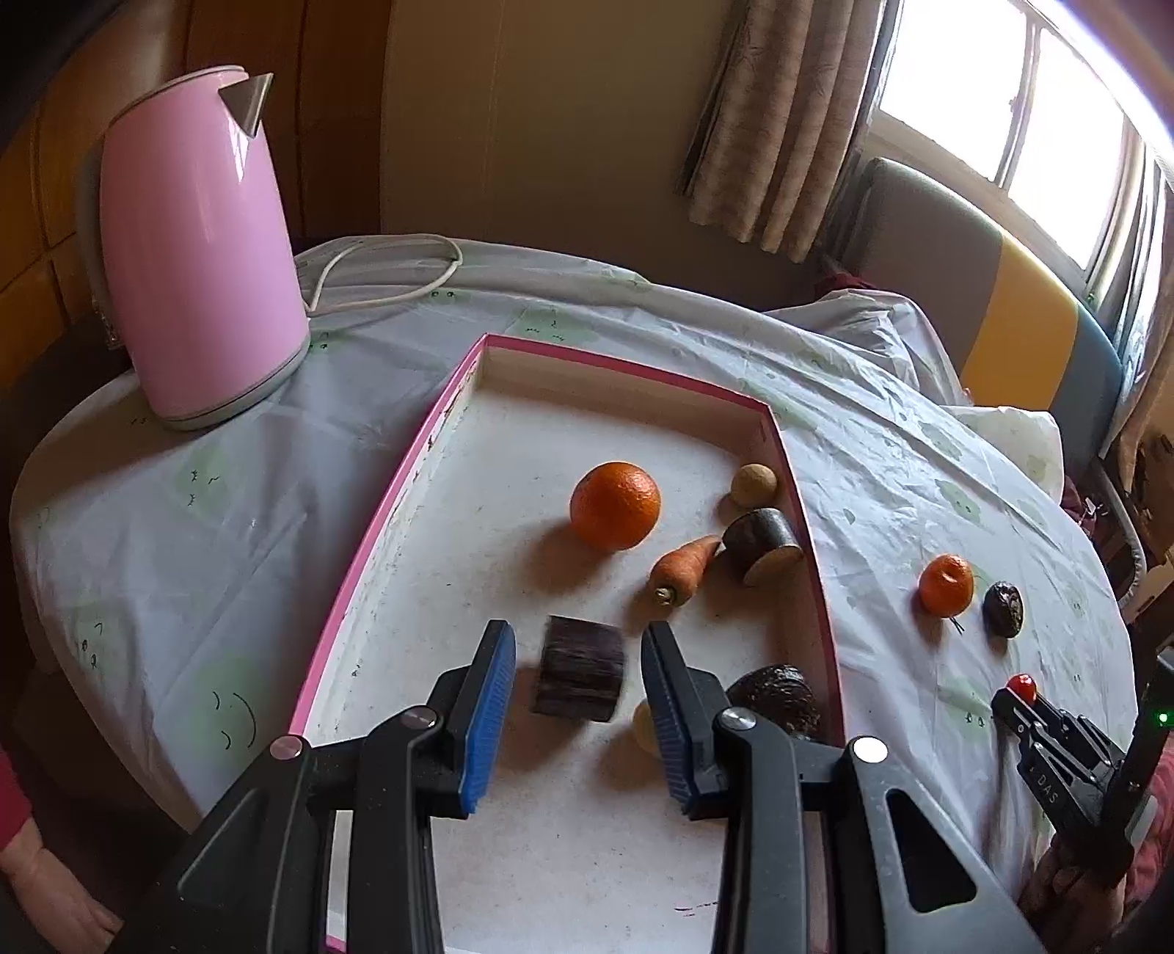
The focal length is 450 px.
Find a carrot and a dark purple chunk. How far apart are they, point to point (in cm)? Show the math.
Carrot: at (684, 567), depth ~ 18.4 cm
Dark purple chunk: at (580, 677), depth ~ 12.9 cm
Offset across the image ~ 5.1 cm
Depth offset = 18.4 - 12.9 = 5.5 cm
Total distance = sqrt(offset across the image**2 + depth offset**2) = sqrt(5.1**2 + 5.5**2) = 7.5 cm
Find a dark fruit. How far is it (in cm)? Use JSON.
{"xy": [775, 694], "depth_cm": 14.1}
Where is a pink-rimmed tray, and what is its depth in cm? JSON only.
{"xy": [400, 514], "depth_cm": 18.5}
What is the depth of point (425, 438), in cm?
19.6
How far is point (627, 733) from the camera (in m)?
0.153
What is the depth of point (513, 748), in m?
0.143
